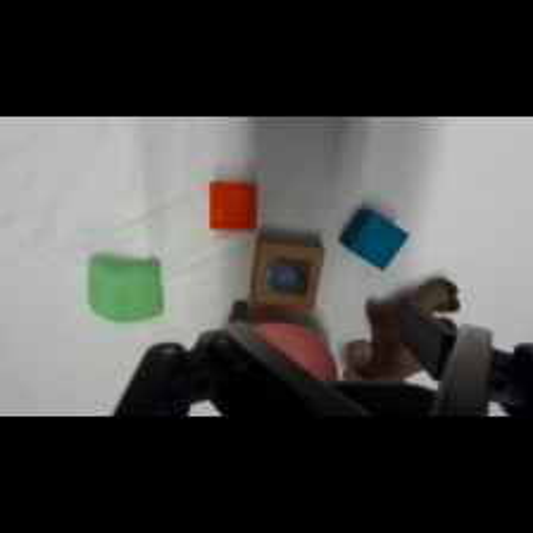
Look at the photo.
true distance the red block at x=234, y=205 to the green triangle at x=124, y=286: 18.2 centimetres
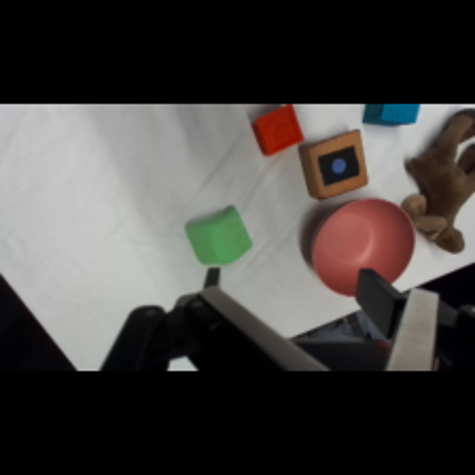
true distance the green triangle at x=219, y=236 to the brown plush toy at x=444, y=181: 38.0 centimetres
